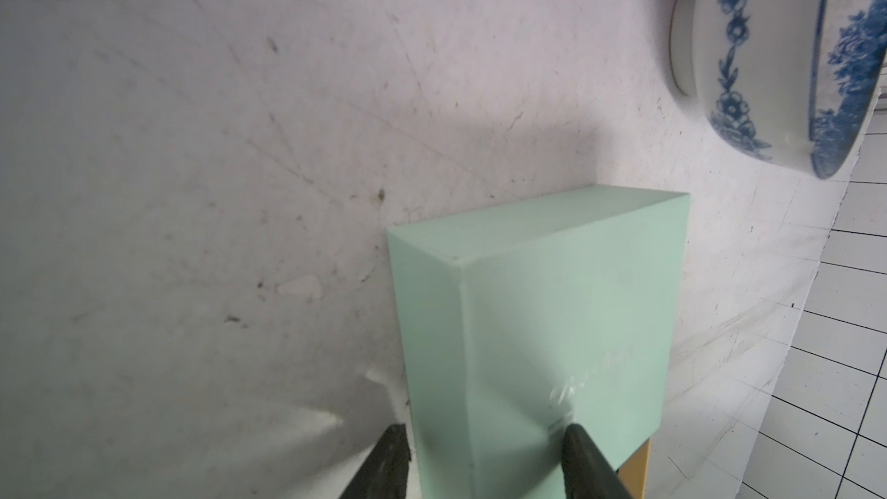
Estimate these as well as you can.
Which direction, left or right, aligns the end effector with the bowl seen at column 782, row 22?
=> right
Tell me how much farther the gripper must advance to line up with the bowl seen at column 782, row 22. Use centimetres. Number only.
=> 4.8
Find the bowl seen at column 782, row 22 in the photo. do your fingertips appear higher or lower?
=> lower
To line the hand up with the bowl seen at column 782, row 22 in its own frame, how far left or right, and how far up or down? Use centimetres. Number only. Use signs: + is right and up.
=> (8.9, 9.9)
